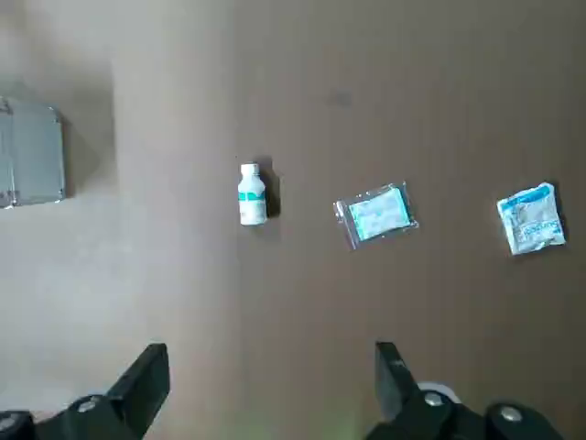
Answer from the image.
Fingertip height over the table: 47.0 centimeters
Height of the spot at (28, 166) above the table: 9.0 centimeters
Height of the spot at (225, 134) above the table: 0.0 centimeters
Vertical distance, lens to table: 61.5 centimeters
